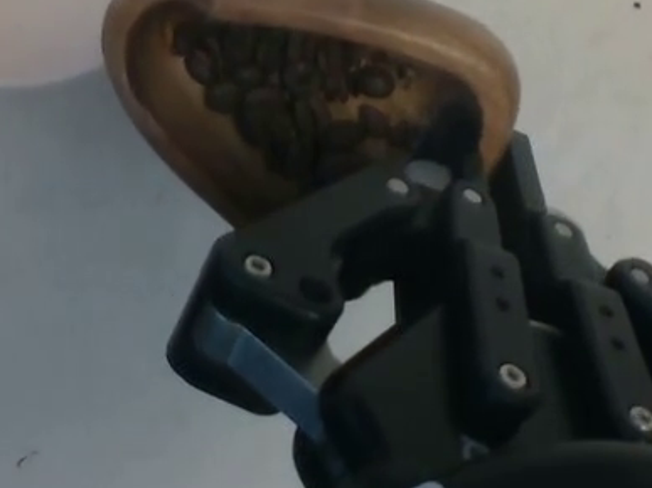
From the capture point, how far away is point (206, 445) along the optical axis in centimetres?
51.2

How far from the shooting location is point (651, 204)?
44.3cm

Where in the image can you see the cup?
(302, 84)

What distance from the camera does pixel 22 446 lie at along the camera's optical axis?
504 millimetres

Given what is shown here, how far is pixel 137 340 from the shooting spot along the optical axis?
0.47 meters

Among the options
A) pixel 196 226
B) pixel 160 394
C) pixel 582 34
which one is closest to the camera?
pixel 582 34

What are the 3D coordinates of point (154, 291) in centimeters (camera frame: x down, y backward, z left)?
(2.1, -45.3, 7.6)

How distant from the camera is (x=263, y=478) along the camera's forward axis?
53.0 cm

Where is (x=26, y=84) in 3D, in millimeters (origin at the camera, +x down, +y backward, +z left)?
(-50, -331, 95)

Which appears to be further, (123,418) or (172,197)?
(123,418)

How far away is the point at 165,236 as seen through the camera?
0.44 meters

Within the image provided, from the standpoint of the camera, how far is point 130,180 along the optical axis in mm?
419

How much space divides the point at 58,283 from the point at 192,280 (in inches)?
2.28

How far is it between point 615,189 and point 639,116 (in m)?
0.04

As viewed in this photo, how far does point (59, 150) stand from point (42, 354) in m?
0.11

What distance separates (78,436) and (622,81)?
11.86 inches

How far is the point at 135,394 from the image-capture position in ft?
1.60

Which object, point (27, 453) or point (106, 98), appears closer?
point (106, 98)
